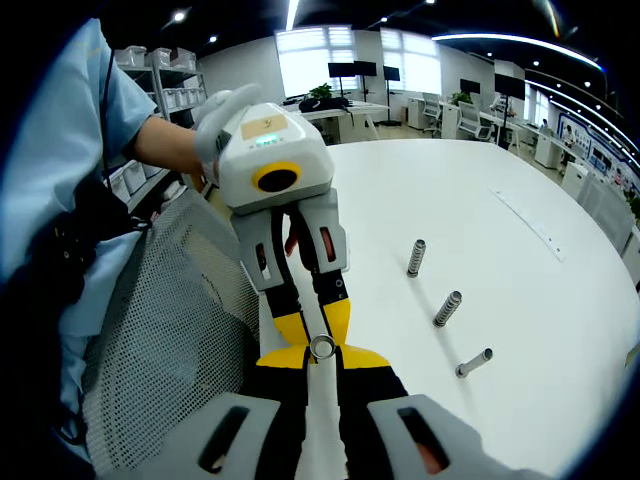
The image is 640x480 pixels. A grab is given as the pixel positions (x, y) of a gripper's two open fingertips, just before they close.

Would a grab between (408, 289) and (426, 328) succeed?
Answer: No

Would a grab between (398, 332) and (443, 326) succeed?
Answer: No

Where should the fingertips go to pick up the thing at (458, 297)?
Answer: [[434, 301], [459, 319]]

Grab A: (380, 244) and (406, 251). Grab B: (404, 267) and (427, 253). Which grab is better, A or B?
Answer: B

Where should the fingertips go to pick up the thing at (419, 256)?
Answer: [[402, 256], [428, 263]]

